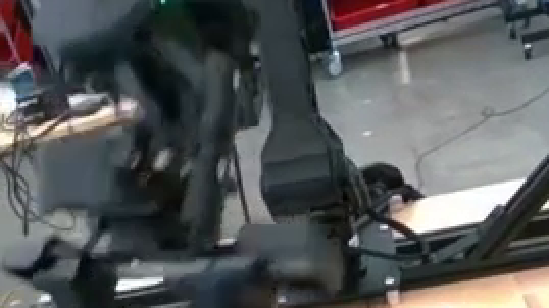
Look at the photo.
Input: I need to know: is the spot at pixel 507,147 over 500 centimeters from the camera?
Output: nope
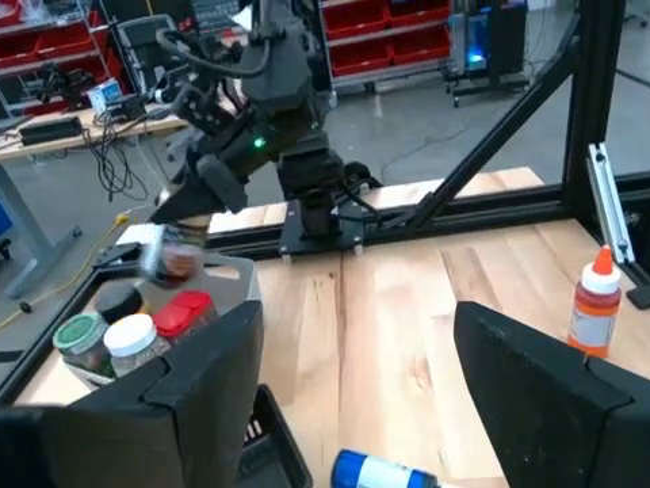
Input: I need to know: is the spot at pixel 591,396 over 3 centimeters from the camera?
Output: yep
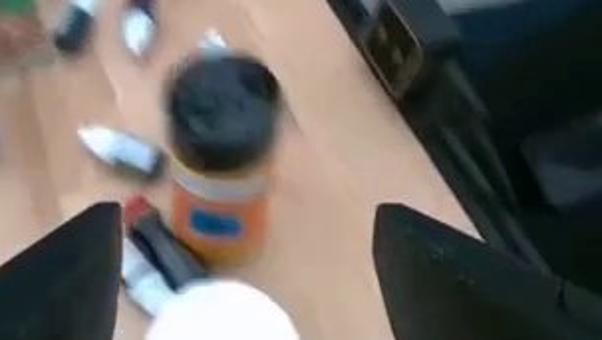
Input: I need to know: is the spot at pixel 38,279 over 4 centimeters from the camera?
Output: yep
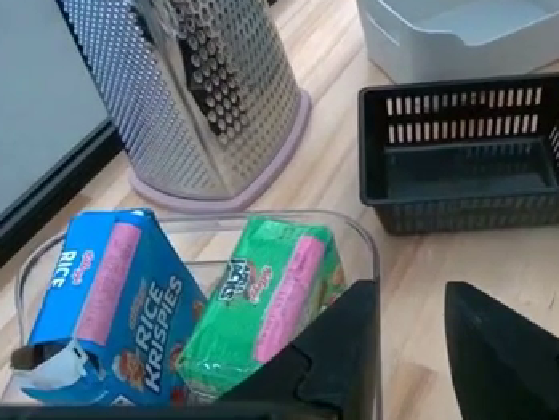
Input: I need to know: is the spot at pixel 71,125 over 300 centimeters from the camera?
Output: nope
